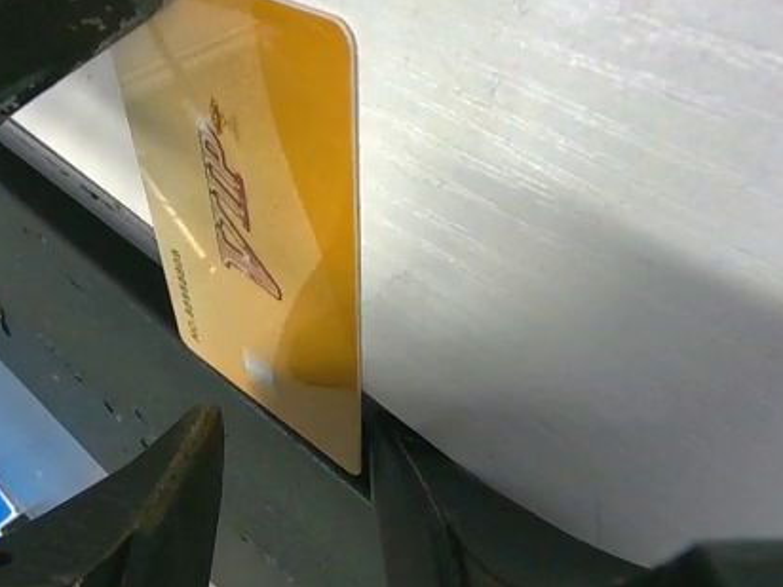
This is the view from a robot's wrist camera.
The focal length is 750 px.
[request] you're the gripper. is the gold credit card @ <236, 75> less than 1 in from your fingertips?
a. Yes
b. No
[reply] b
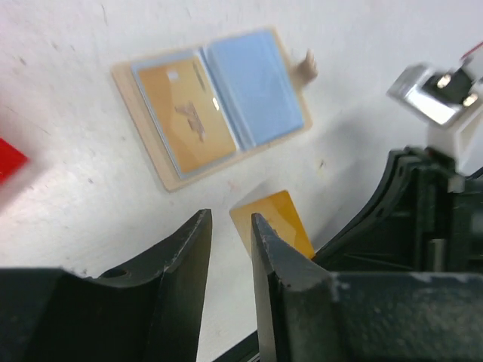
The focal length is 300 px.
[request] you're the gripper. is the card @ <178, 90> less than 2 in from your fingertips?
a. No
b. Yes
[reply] a
